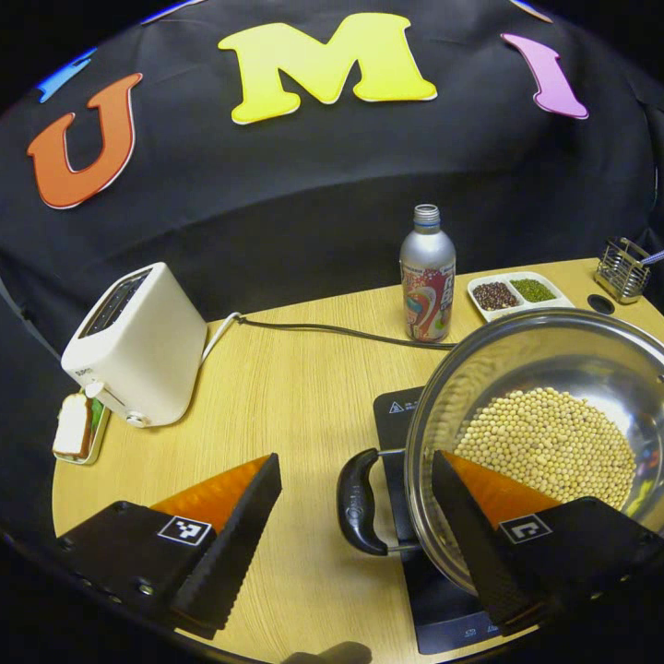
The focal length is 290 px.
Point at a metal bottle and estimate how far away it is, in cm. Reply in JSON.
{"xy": [426, 275], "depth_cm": 26.2}
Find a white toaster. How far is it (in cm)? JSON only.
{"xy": [136, 345], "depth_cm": 24.1}
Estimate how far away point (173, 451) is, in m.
0.257
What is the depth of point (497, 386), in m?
0.201
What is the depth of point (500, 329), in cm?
17.9
